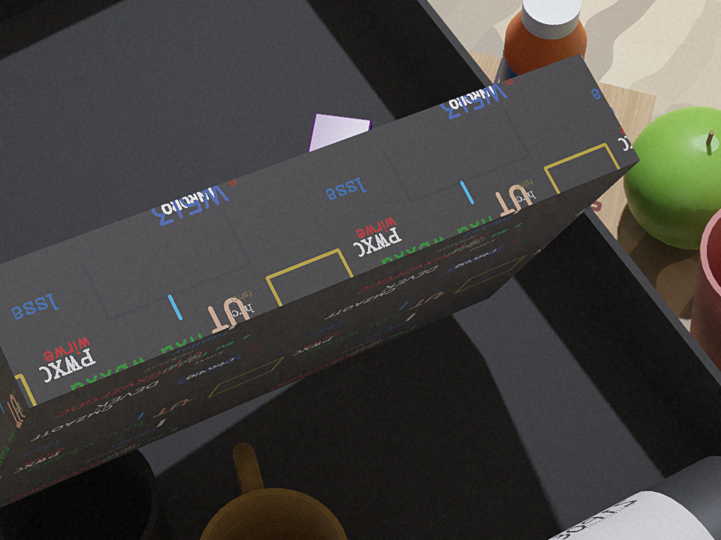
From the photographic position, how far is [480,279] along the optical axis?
81.8cm

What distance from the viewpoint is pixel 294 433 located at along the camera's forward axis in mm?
884

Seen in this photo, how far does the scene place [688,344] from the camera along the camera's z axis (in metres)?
0.83

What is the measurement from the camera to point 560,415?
88.8 centimetres

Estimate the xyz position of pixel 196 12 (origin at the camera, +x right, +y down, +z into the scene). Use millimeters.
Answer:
(-96, -151, 1008)

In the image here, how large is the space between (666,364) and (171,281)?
1.038ft

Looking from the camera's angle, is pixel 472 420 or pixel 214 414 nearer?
pixel 214 414

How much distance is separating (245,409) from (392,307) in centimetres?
14.9

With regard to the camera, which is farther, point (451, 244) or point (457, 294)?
point (457, 294)

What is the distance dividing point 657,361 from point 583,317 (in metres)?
0.06

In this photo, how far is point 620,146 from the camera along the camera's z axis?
73.2 cm

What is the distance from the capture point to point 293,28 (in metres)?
1.00

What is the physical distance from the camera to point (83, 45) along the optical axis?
3.271ft

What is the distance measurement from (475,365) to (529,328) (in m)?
0.04

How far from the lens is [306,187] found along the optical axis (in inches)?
26.67

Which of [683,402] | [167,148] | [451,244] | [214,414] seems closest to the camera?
[451,244]

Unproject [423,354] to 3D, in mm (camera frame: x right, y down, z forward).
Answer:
(33, 45, 904)

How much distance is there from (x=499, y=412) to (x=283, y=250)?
0.26 meters

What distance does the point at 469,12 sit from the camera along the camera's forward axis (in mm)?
1011

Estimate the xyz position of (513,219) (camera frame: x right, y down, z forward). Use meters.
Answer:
(0.064, -0.021, 0.718)

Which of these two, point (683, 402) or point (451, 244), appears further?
point (683, 402)

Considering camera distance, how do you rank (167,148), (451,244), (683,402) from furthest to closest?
(167,148), (683,402), (451,244)

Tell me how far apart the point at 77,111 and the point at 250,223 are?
34.1cm
